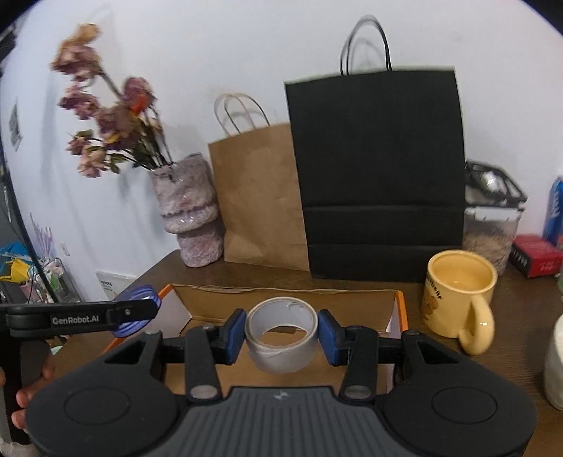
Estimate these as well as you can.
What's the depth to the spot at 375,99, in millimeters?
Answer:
291 millimeters
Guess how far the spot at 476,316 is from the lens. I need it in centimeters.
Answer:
22 centimeters
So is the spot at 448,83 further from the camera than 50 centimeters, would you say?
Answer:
no
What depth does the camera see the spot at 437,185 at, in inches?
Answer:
12 inches
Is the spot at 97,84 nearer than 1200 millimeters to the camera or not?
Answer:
yes
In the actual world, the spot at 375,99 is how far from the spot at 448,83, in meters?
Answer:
0.11 meters
